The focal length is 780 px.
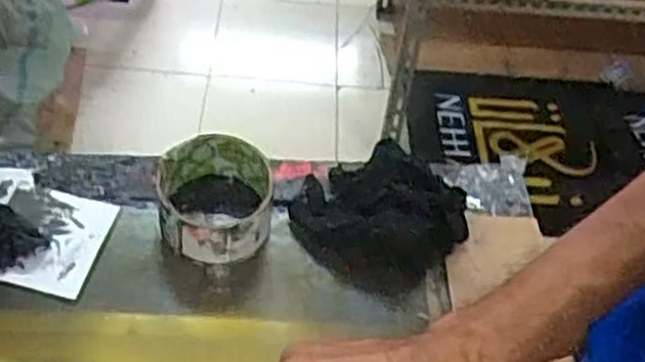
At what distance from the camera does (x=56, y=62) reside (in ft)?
4.886

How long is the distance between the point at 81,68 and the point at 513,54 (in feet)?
3.217

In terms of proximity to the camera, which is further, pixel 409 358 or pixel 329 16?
pixel 329 16

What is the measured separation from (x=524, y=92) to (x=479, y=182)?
4.032ft

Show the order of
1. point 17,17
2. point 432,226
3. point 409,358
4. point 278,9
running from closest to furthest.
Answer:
point 409,358 < point 432,226 < point 17,17 < point 278,9

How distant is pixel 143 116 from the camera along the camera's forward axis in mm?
1687

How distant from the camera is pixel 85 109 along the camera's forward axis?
5.258ft

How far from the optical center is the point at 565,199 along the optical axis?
1643mm

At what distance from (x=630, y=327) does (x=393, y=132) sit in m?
1.140

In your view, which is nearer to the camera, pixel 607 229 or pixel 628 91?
pixel 607 229

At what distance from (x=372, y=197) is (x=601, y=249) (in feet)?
0.549

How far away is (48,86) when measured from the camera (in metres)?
1.440

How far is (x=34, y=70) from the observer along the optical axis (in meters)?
1.401

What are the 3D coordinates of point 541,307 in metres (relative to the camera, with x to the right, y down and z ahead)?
(0.116, 0.067, 0.429)

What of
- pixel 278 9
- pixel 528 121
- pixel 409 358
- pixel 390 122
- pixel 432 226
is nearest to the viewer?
pixel 409 358

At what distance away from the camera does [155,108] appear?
169.6cm

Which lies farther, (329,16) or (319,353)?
(329,16)

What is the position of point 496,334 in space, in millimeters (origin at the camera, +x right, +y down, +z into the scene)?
(91, 81, 426)

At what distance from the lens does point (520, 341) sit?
42.8 centimetres

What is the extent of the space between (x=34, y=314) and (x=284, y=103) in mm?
1280

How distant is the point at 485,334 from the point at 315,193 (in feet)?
0.626

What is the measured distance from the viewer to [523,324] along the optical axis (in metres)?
0.428

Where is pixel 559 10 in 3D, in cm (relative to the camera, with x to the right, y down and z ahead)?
(40.1, -29.0, 134.2)
